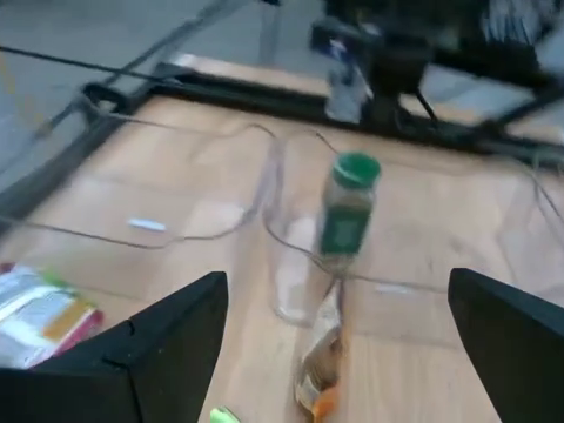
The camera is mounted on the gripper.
Question: Determine whether the green-capped bottle near (347, 217) is positioned to the right of the gripper in the frame. Write 1 for yes and 0 for no.
Answer: 1

Question: Along the gripper's pointing direction, would the green-capped bottle near (347, 217) lie beyond a 10 cm advance? Write 1 for yes and 0 for no.
Answer: 1

